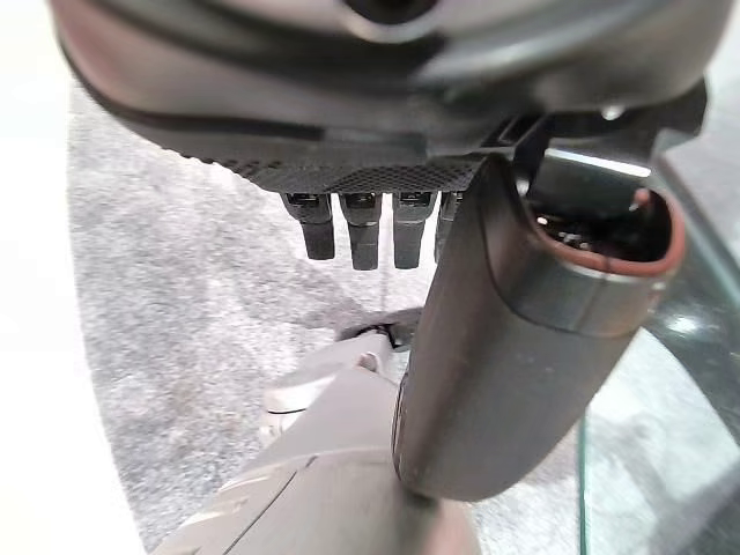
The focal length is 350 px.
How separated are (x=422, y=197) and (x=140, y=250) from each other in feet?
2.043

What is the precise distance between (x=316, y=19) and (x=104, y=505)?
2.544 ft

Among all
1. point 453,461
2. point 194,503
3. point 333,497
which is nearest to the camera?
point 453,461

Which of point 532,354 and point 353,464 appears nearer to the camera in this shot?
point 532,354

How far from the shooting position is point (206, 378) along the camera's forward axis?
0.570 m

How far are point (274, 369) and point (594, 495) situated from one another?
55.8cm

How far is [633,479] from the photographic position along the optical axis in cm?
57.3

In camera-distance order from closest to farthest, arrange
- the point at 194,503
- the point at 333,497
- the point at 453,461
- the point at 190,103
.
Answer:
the point at 190,103, the point at 453,461, the point at 333,497, the point at 194,503

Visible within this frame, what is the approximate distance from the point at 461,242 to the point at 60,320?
2.458 ft

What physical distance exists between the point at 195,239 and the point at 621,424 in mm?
775

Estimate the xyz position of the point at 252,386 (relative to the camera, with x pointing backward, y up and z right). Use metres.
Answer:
(-0.574, -0.151, -0.217)

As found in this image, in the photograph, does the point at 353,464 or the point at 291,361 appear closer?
the point at 353,464

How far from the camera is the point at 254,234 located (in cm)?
59.8

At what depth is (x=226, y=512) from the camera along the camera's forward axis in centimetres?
13.8

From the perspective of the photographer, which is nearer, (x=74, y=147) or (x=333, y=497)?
(x=333, y=497)

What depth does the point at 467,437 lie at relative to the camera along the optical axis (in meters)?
0.072

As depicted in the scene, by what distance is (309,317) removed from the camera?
0.587m

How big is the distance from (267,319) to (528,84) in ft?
1.918

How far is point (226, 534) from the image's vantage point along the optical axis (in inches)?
4.91

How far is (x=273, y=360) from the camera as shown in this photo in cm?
57.9

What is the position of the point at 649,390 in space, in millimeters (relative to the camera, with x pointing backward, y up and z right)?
(-592, -161, 444)

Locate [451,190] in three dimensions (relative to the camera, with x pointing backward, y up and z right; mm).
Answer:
(-98, 29, 18)

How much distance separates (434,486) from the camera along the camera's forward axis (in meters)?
0.085
